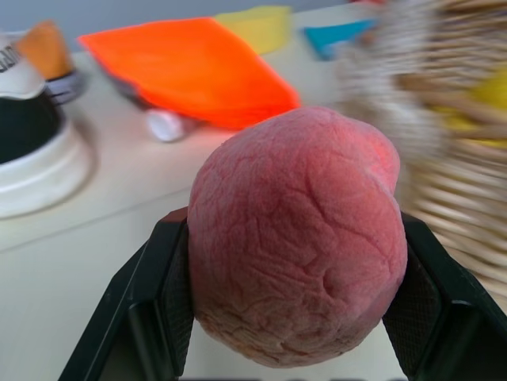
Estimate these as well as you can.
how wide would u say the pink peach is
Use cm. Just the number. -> 4.7
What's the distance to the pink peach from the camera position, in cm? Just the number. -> 6.0
